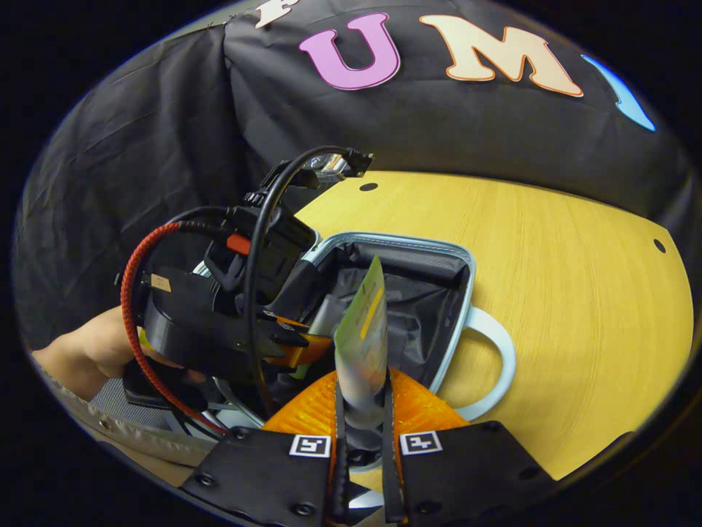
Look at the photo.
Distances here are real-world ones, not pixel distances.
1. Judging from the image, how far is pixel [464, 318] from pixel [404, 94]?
0.618 m.
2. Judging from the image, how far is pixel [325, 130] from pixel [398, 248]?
0.582 m.
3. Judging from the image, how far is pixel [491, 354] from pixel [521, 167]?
0.550 m.
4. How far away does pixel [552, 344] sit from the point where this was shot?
0.207 m.
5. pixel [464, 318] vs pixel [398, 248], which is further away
Pixel [398, 248].
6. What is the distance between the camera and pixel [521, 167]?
0.454 m.
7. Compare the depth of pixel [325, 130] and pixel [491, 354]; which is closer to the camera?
Pixel [491, 354].
